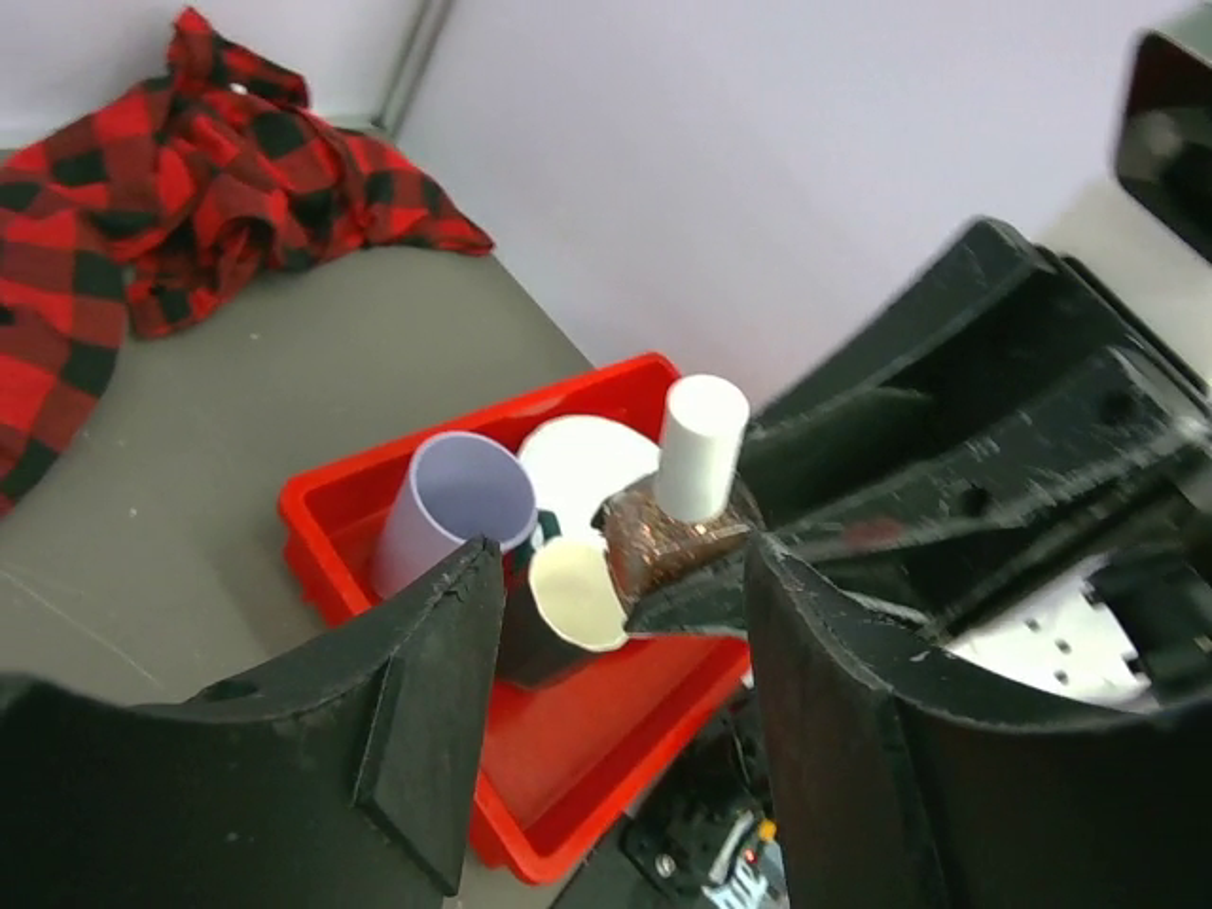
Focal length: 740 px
### Measure the width of the white cap seen at (705, 406) from the image.
about 0.6 inches

### depth of the white cap seen at (705, 406)
about 5.6 inches

